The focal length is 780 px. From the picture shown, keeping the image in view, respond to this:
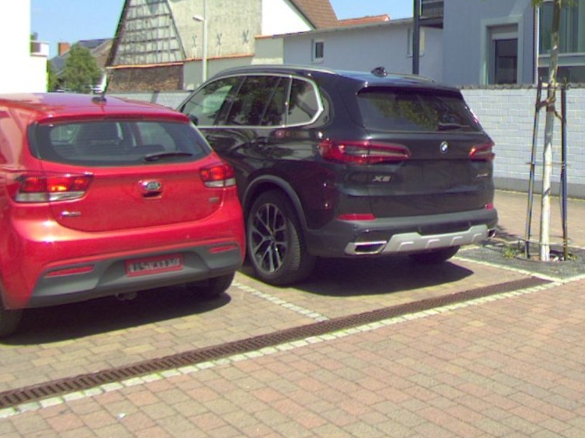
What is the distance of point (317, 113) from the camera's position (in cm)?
618

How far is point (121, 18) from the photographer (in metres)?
52.6

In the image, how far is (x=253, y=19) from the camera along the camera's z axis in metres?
41.3

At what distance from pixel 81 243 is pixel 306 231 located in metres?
1.84

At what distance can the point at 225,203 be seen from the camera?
18.2 ft

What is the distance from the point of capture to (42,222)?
481cm

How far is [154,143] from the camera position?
5.50 m

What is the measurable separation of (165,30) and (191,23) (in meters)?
3.07

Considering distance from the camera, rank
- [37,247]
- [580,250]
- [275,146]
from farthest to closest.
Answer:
[580,250] > [275,146] > [37,247]

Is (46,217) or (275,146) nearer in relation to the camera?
(46,217)

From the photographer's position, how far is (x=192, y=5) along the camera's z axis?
151ft

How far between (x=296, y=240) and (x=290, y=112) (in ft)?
3.41

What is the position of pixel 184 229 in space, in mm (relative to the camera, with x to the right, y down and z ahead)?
(-681, 56, 5252)

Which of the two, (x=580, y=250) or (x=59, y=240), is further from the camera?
(x=580, y=250)

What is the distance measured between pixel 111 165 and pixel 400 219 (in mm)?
2138

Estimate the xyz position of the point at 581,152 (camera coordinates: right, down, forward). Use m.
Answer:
(4.96, -1.07, 12.78)

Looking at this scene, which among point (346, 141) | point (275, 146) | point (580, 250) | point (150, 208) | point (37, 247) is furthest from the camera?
point (580, 250)

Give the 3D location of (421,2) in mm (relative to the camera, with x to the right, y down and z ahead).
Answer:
(3640, -5921, 21403)

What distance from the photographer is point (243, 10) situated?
138ft

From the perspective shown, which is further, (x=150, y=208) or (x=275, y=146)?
(x=275, y=146)

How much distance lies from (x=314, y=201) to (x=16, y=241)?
2.09 meters

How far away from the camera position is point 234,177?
227 inches

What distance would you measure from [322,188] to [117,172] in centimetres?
178
